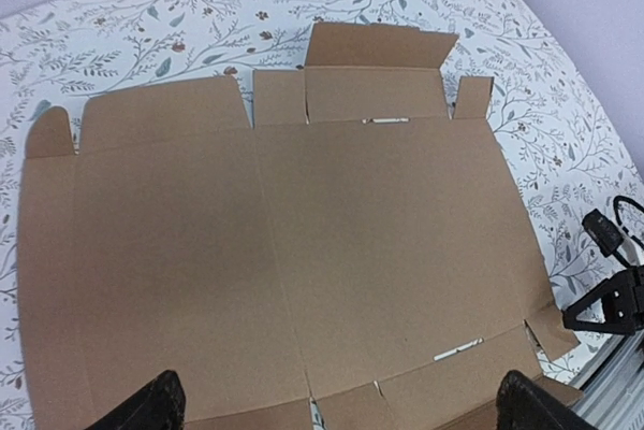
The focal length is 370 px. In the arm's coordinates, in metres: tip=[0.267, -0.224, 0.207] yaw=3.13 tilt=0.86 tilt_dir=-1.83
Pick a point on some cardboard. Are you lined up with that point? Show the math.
Cardboard: at (296, 258)
Spot straight below the gripper: (270, 368)
Offset right in the picture ≈ 0.018 m
Offset up in the picture ≈ 0.095 m
Picture right, in the arm's axes = (cos(yaw), sin(yaw)) = (cos(3.13), sin(3.13)) = (-1.000, 0.012)
Picture up, in the arm's axes = (-sin(yaw), cos(yaw)) = (-0.012, -1.000)
Move = offset right * picture right + offset up * picture up = 0.018 * (-1.000, 0.012) + 0.095 * (-0.012, -1.000) = (-0.019, -0.095) m
Goal = tip + move = (0.267, -0.224) + (-0.019, -0.095) = (0.248, -0.319) m
Distance to move = sqrt((-0.019)^2 + (-0.095)^2) = 0.097 m
Lined up (within 0.02 m)? 0.097 >= 0.02, so no
